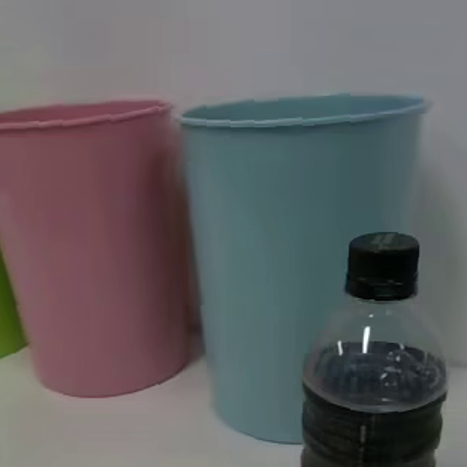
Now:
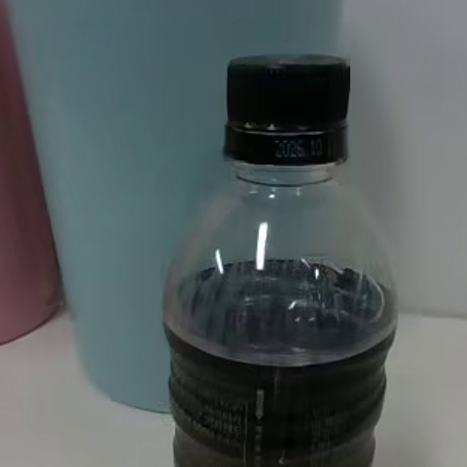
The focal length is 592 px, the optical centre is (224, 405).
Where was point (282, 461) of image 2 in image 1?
out of view
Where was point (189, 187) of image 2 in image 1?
[306, 284]
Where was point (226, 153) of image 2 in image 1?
[346, 290]
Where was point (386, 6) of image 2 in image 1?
[453, 138]
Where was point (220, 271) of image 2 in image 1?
[340, 354]
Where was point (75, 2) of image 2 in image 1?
[238, 171]
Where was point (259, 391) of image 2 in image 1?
[362, 426]
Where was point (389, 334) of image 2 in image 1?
[443, 393]
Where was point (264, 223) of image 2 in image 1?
[367, 327]
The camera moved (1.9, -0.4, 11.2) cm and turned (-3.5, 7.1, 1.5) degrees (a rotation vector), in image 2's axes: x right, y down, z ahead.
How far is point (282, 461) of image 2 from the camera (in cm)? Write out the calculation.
Match in image 1: out of view, so can't triangulate
Depth ≈ 16.7 cm
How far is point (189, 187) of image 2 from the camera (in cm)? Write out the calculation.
Match in image 1: (306, 284)
Lens distortion: small
Without the rotation = (306, 284) rotated by (3.5, -7.1, -1.5) degrees = (229, 246)
Disparity in y = 246 - 187 = 59 px
Pixels from centre = 246 - 405 = -159 px
Depth = (focal length × move down - pixels from centre × move ahead) / disparity = (592 × (-0.4) - (-159) × 11.2) / 59 = (-236.8 - (-1780.8)) / 59 = 1544 / 59 = 26.2 cm
